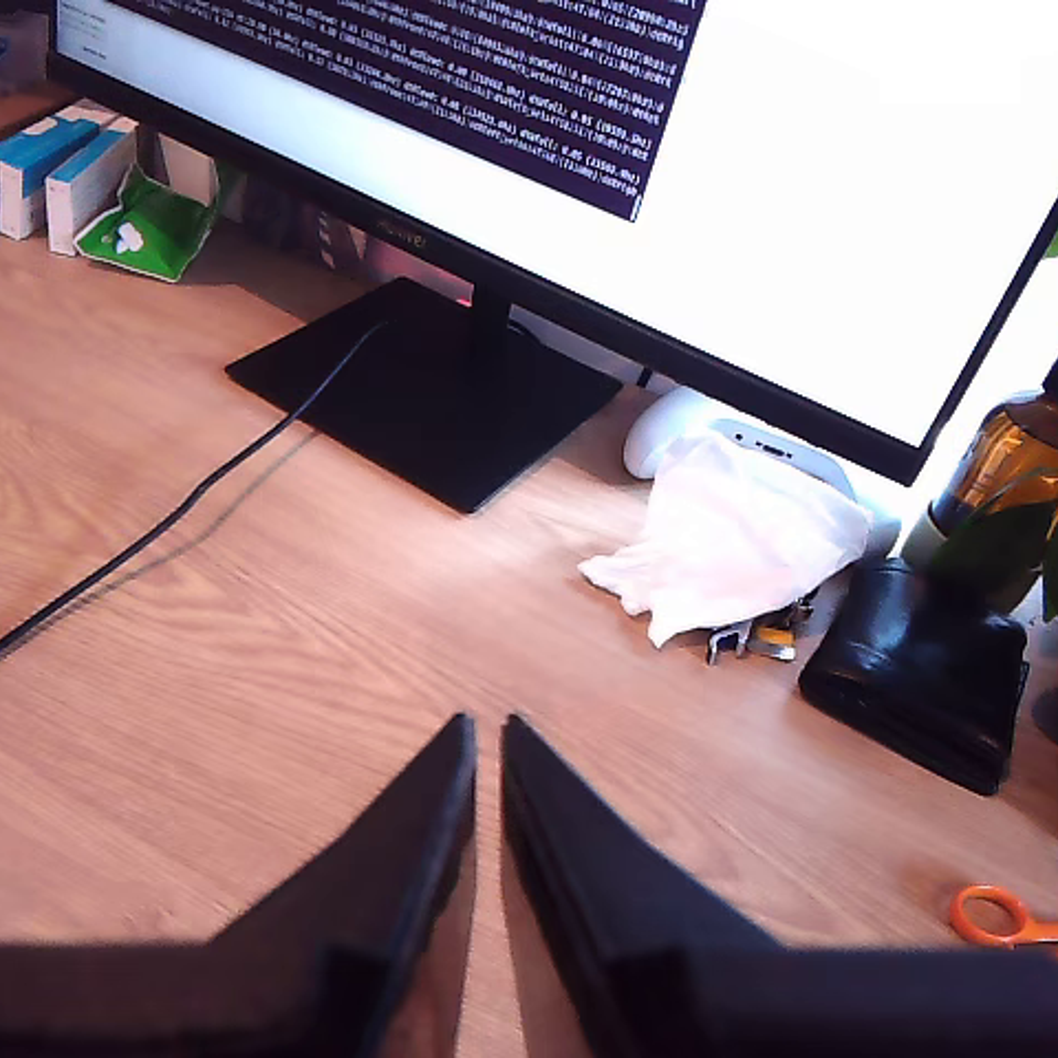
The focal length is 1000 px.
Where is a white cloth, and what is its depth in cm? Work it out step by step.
Pixel: (748, 534)
Endpoints: (655, 645), (791, 468)
Apparent span = √((791 - 655)² + (645 - 468)²) = 223 px
Physical span ≈ 11.1 cm
Depth = focal length × physical span / apparent span = 1000 × 11.1 / 223 = 49.8 cm
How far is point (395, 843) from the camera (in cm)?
9.4
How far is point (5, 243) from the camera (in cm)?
67.7
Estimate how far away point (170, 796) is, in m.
0.385
